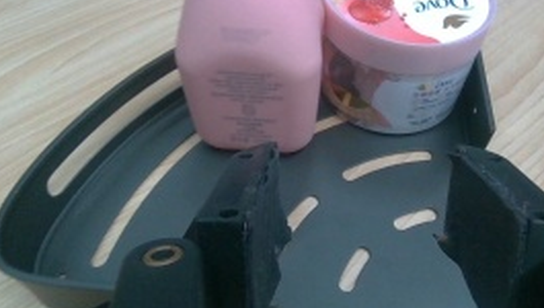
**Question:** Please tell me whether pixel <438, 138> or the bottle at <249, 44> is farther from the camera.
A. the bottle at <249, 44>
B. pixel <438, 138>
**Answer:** B. pixel <438, 138>

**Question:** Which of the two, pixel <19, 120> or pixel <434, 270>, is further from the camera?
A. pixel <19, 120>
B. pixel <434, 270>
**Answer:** A. pixel <19, 120>

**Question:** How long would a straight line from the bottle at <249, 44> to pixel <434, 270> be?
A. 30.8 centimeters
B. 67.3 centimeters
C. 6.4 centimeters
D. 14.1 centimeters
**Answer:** D. 14.1 centimeters

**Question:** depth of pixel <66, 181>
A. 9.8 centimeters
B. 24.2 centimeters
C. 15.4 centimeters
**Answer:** B. 24.2 centimeters

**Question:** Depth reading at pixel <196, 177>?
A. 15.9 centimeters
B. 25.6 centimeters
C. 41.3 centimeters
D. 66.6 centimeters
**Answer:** B. 25.6 centimeters

